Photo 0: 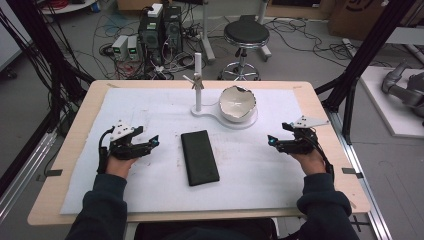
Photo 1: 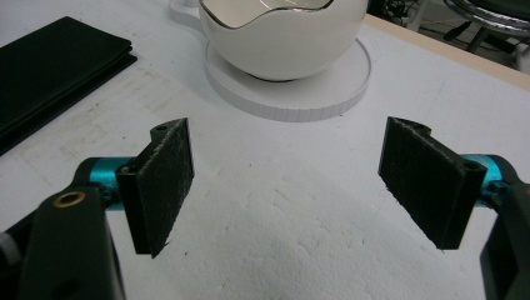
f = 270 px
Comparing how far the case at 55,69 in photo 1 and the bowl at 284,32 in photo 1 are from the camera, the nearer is the bowl.
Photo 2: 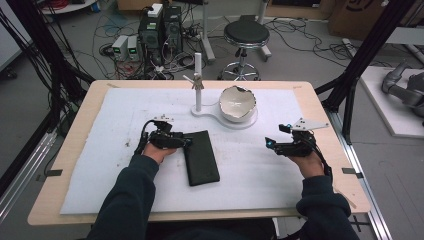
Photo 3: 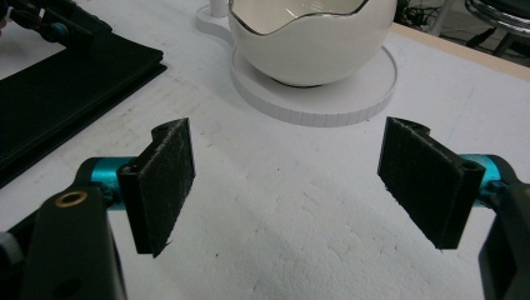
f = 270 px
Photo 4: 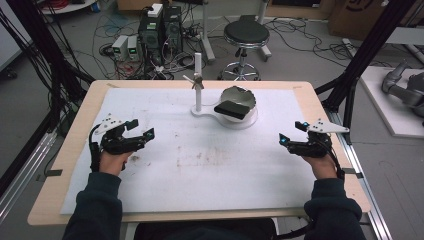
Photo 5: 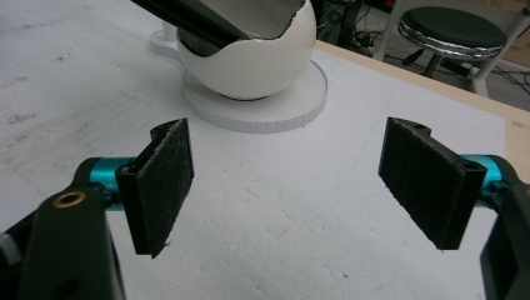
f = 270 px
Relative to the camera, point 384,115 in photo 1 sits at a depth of 242 millimetres.
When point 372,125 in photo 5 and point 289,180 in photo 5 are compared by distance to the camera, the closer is point 289,180 in photo 5.
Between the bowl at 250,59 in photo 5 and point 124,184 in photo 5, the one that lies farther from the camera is the bowl at 250,59 in photo 5.
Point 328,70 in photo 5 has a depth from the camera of 362 millimetres.
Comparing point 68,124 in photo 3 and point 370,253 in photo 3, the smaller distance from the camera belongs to point 370,253 in photo 3.
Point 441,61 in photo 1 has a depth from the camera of 303 millimetres.
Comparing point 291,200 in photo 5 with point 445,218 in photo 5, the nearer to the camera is point 445,218 in photo 5.
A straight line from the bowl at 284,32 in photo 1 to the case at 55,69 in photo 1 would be 197 millimetres long.
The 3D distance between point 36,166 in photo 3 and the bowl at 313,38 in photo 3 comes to 220 millimetres.
